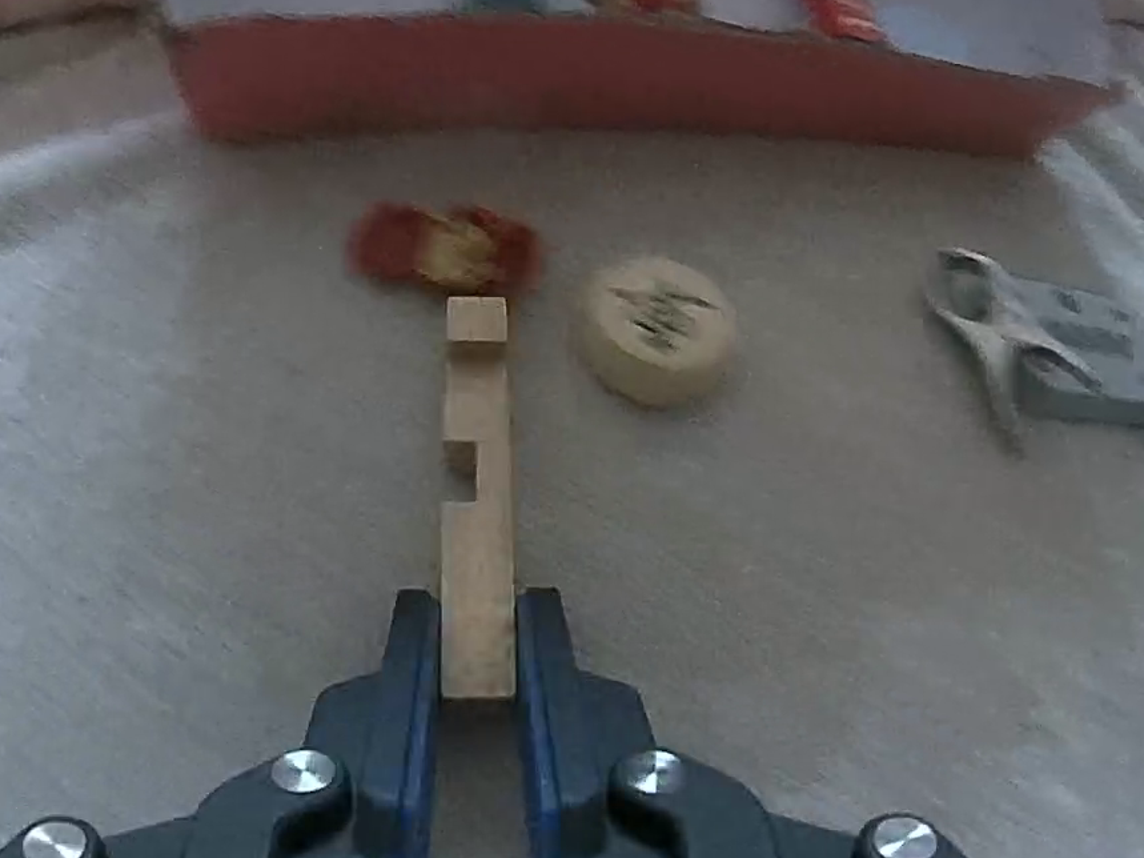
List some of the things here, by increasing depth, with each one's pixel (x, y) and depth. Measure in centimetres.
1. round wooden disc: [655, 331]; 15.4 cm
2. red wrapped candy: [468, 249]; 16.4 cm
3. silver scissors: [970, 292]; 17.6 cm

